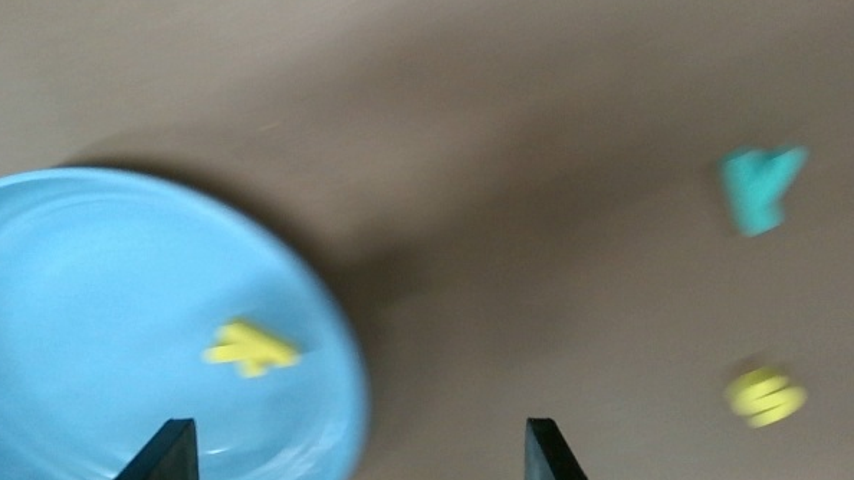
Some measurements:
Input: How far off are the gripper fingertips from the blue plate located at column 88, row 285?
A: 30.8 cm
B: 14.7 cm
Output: B
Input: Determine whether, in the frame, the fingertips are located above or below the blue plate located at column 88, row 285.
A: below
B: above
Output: A
